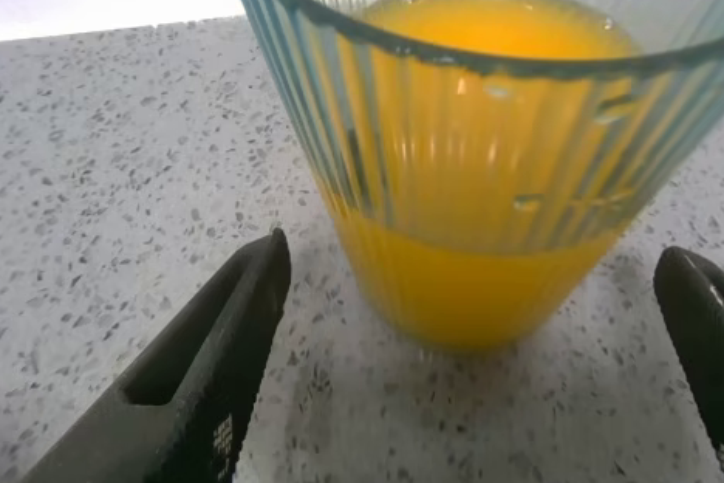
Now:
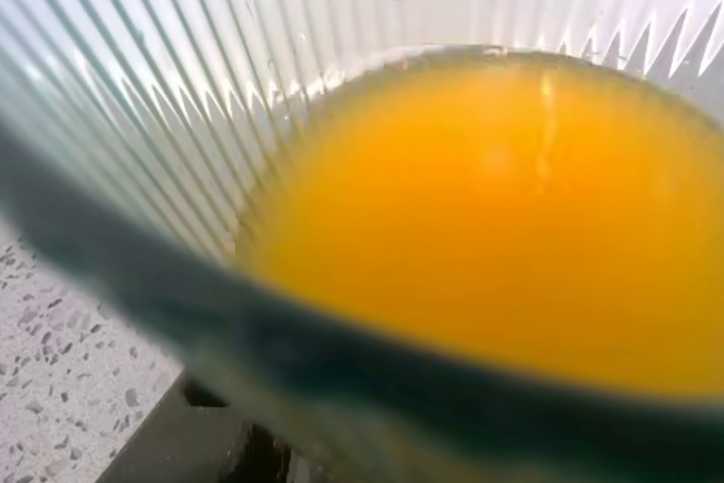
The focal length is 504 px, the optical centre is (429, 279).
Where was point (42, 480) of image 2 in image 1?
[137, 262]
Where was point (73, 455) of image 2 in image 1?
[156, 249]
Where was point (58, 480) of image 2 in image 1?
[147, 263]
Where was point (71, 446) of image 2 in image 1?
[155, 243]
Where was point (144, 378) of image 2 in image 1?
[204, 203]
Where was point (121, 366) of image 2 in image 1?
[187, 194]
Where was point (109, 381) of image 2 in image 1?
[178, 204]
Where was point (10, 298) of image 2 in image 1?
[102, 145]
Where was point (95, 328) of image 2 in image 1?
[166, 169]
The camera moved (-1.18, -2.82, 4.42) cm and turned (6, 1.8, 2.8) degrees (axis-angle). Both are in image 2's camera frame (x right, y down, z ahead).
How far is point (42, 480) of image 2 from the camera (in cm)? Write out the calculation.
In image 1: (137, 262)
Lens distortion: small
With the camera's turn undone = (137, 262) rotated by (-6, -1.8, -2.8) degrees = (115, 330)
Shift in y = 330 - 480 = -150 px
Pixels from centre = 330 - 279 = 51 px
Depth = (focal length * move down - pixels from centre * move ahead) / shift = (504 * (-2.82) - 51 * 4.42) / (-150) = (-1421.28 - 225.42) / (-150) = -1646.7 / (-150) = 11.0 cm
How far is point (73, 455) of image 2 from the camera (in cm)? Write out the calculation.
In image 1: (156, 249)
Lens distortion: small
With the camera's turn undone = (156, 249) rotated by (-6, -1.8, -2.8) degrees = (135, 316)
Shift in y = 316 - 455 = -139 px
Pixels from centre = 316 - 279 = 37 px
Depth = (focal length * move down - pixels from centre * move ahead) / shift = (504 * (-2.82) - 37 * 4.42) / (-139) = (-1421.28 - 163.54) / (-139) = -1584.82 / (-139) = 11.4 cm
